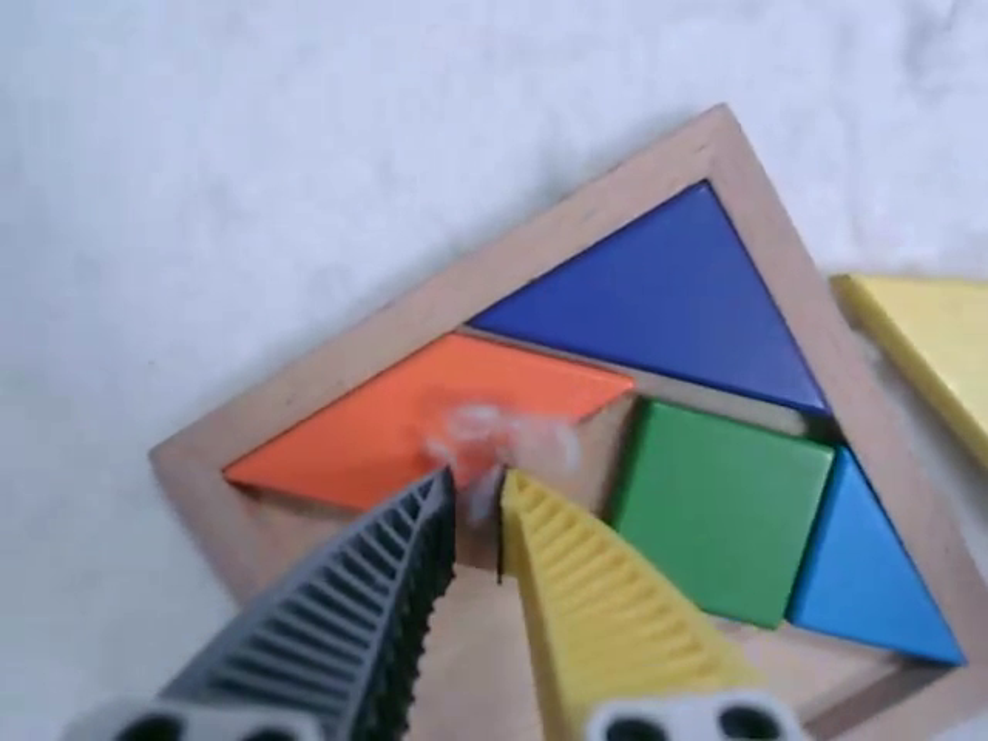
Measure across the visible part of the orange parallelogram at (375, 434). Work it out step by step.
True size ≈ 5.9 cm
Edge pixels: (254, 486), (558, 358)
Apparent size = sqrt((558 - 254)^2 + (486 - 358)^2) = 330 px
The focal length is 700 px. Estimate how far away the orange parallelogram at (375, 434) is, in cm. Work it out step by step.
Depth = focal length * true size / apparent size = 700 * 5.9 / 330 = 12.5 cm
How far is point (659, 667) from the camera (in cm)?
8.5
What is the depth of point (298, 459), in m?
0.124
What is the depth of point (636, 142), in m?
0.128
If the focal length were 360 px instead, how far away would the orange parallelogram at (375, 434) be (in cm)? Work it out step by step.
Depth = focal length * true size / apparent size = 360 * 5.9 / 330 = 6.4 cm
